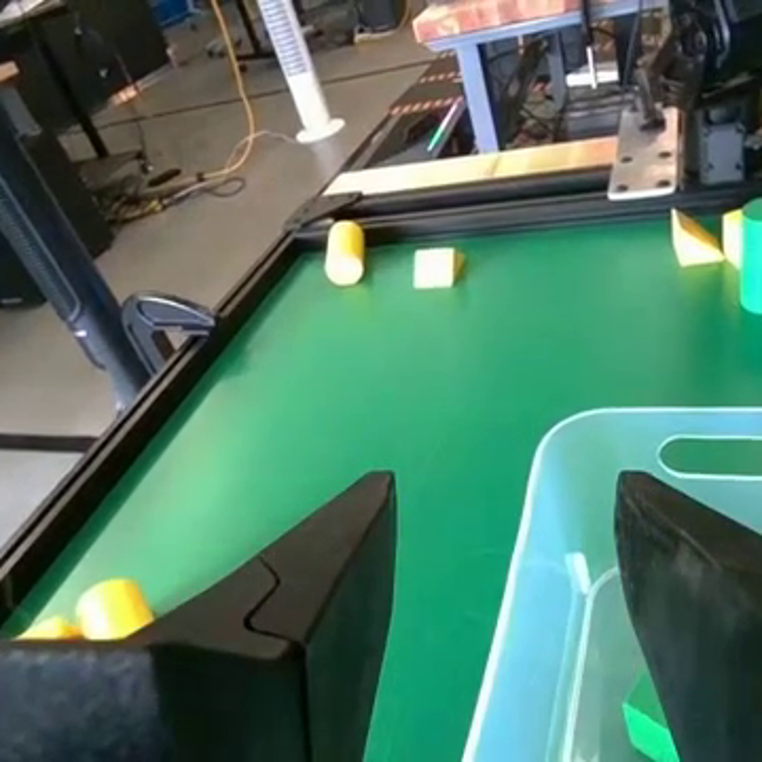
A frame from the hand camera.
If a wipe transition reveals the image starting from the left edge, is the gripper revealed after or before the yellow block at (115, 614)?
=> After.
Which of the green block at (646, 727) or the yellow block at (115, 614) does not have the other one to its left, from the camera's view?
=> The yellow block.
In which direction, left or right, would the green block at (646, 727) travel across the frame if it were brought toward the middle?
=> Left.
